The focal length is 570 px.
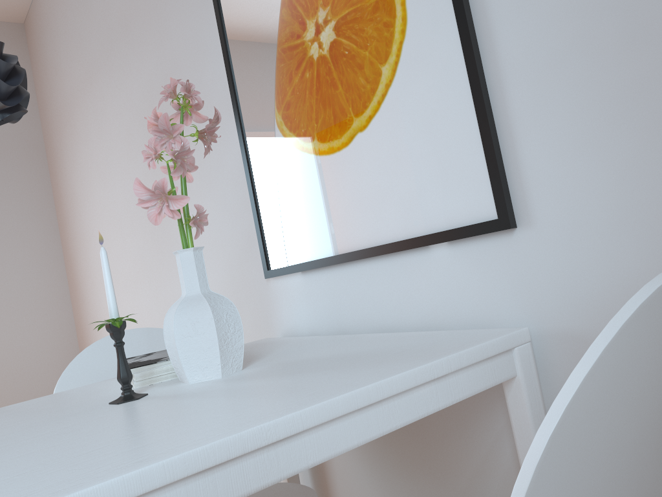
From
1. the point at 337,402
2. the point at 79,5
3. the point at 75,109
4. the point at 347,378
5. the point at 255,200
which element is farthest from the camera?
the point at 75,109

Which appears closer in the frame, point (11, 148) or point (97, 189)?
point (97, 189)

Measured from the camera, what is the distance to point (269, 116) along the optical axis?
148 centimetres

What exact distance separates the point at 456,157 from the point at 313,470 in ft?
3.14

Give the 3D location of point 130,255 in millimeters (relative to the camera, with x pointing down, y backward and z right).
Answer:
(60, -2485, -793)

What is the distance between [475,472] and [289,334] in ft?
2.04

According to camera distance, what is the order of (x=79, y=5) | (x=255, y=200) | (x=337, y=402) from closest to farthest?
(x=337, y=402)
(x=255, y=200)
(x=79, y=5)

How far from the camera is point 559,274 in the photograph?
906 mm

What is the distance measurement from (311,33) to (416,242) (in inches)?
21.6

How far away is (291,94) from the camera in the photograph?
1.39 meters

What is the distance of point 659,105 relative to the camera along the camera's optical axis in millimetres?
763

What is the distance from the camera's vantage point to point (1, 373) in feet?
10.4

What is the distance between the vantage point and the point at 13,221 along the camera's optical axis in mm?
3310

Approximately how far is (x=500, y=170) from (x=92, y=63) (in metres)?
2.19

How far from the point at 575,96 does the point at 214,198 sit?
3.90 feet

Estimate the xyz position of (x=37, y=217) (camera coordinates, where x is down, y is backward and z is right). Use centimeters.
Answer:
(-15, -339, -163)

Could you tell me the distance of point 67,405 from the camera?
1050 mm

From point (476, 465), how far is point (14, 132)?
3.28m

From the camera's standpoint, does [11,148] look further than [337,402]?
Yes

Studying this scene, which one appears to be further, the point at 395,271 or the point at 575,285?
the point at 395,271

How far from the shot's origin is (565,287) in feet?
2.95

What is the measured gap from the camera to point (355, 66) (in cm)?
121

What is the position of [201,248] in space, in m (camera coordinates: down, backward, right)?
(0.01, -1.07, -0.21)
